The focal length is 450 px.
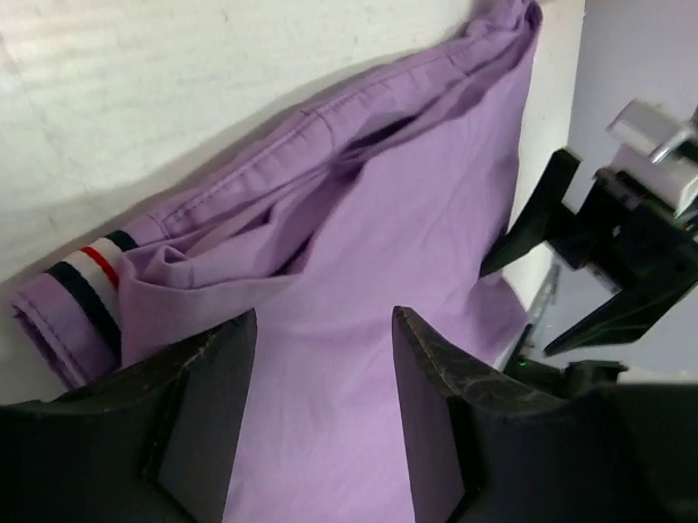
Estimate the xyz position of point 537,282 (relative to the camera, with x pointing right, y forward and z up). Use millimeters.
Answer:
(293, 702, -33)

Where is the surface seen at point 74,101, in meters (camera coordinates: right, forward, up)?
(-0.068, 0.109, 0.040)

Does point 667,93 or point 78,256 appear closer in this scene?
point 78,256

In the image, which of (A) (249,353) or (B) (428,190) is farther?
(B) (428,190)

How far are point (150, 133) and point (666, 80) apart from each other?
2.521 feet

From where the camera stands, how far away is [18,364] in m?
0.109

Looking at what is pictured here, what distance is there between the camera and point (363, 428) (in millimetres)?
251

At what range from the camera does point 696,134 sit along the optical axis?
274mm

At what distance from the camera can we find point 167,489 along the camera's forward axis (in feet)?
0.250

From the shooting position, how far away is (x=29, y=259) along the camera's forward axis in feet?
0.351

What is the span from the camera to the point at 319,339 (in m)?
0.200

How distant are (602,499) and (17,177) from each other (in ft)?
0.406

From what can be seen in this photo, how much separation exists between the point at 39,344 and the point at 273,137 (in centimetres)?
9.7

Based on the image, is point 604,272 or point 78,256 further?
point 604,272

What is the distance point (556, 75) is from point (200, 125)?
519 mm

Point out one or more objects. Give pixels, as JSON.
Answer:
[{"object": "striped band", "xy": [95, 267]}]

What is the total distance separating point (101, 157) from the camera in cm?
11.7

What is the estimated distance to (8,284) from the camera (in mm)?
104
